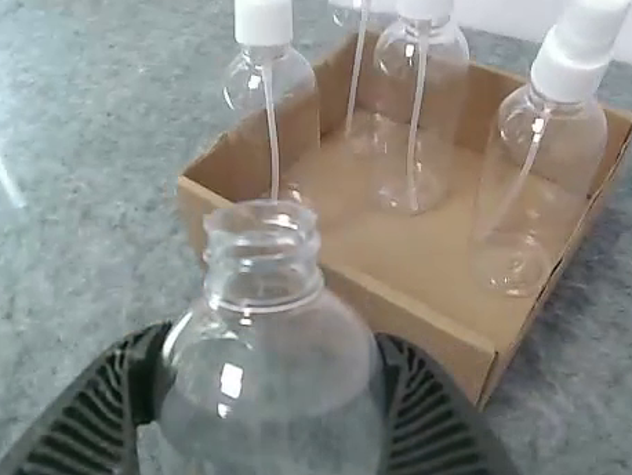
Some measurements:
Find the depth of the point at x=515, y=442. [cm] 26.3 centimeters
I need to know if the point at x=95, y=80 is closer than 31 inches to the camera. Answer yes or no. yes
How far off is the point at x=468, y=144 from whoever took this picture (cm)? 37.6 centimeters
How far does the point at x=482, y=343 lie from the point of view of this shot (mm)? 227 millimeters
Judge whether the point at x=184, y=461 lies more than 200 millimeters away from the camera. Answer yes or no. no
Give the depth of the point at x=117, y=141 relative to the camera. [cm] 39.6 centimeters
